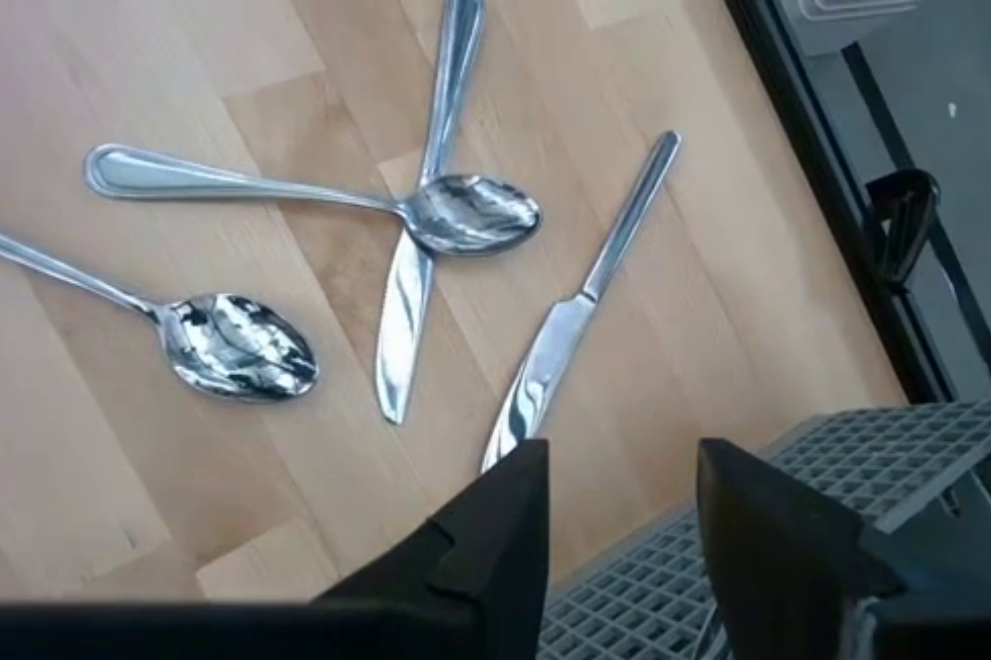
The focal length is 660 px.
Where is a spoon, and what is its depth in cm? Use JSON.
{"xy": [471, 215], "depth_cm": 28.9}
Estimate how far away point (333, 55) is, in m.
0.30
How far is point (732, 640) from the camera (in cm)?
9.4
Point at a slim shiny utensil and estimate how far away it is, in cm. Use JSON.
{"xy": [548, 361], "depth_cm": 31.8}
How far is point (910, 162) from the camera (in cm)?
169.7
